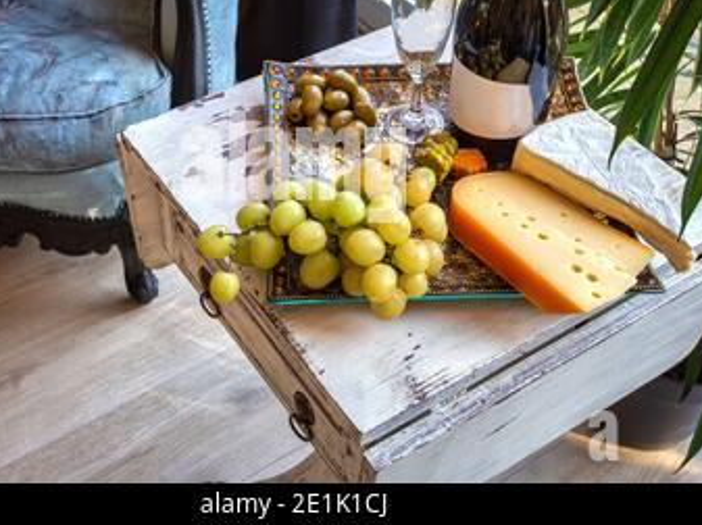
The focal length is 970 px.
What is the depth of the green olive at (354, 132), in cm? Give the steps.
Edge pixels: (337, 132), (366, 132)
Actual size ≈ 3.4 cm
Size in the image = 366 − 337 = 29 px
Distance = focal length × actual size ÷ size in the image = 970 × 3.4 ÷ 29 = 113.7 cm
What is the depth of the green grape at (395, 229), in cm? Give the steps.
Edge pixels: (375, 229), (411, 229)
Actual size ≈ 3.5 cm
Size in the image = 411 − 375 = 36 px
Distance = focal length × actual size ÷ size in the image = 970 × 3.5 ÷ 36 = 94.3 cm
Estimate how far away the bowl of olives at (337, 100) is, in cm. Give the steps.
Edge pixels: (284, 109), (377, 109)
Actual size ≈ 11.1 cm
Size in the image = 377 − 284 = 93 px
Distance = focal length × actual size ÷ size in the image = 970 × 11.1 ÷ 93 = 115.8 cm
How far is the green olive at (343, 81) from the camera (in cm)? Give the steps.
Edge pixels: (328, 74), (359, 86)
Actual size ≈ 3.9 cm
Size in the image = √((359 − 328)² + (86 − 74)²) = 33 px
Distance = focal length × actual size ÷ size in the image = 970 × 3.9 ÷ 33 = 114.6 cm
